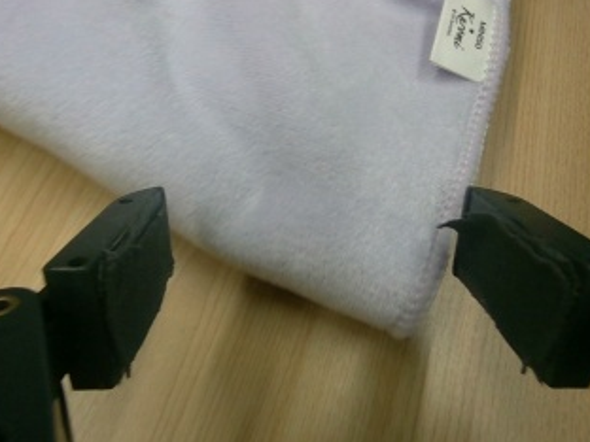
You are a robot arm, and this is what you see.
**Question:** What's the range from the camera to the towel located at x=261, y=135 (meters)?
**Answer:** 0.138 meters

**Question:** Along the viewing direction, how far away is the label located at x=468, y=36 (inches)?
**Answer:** 6.1 inches

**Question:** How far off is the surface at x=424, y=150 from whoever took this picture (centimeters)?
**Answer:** 12.7 centimeters

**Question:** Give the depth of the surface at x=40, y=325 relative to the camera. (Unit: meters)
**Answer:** 0.061 meters

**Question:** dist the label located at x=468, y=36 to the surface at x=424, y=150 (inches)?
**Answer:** 2.4 inches

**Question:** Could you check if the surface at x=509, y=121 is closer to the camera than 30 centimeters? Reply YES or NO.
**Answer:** YES

